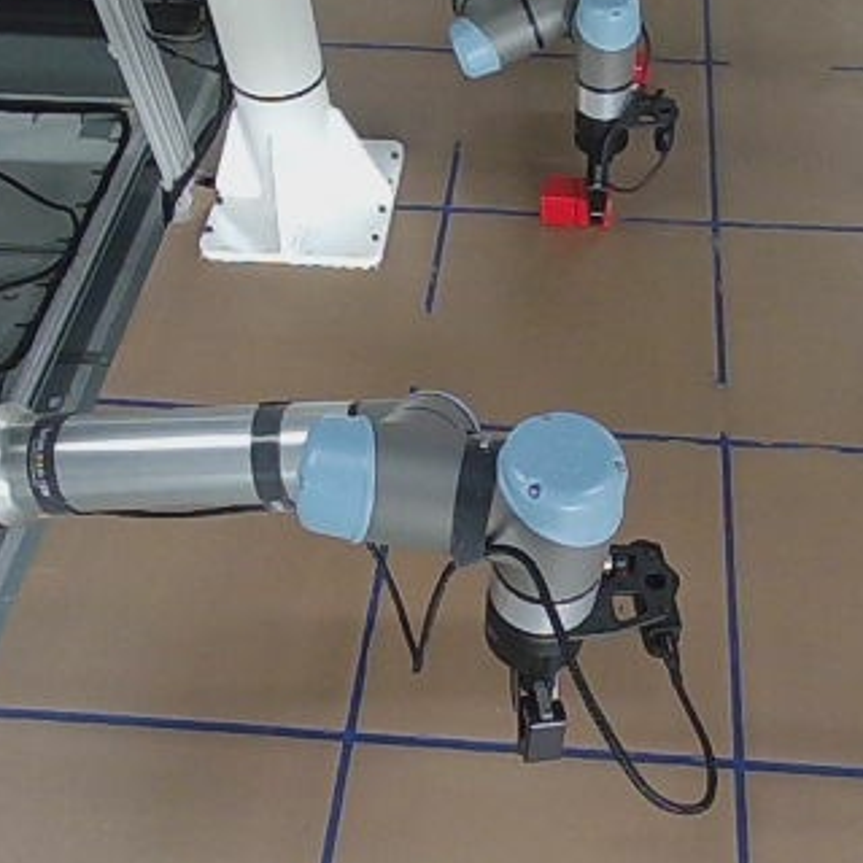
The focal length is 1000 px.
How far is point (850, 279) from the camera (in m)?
1.40
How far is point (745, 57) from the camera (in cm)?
170.6
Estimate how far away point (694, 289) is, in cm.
139.0
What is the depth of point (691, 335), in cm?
134.2
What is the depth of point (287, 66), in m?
1.24
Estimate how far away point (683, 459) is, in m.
1.22
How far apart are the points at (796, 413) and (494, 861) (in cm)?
65.7
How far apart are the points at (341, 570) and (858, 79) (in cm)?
120.0
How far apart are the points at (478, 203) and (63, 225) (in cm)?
151.4
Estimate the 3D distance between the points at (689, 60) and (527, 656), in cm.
132.6
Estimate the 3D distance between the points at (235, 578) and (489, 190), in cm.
71.3
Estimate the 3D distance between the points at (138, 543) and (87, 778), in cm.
26.9
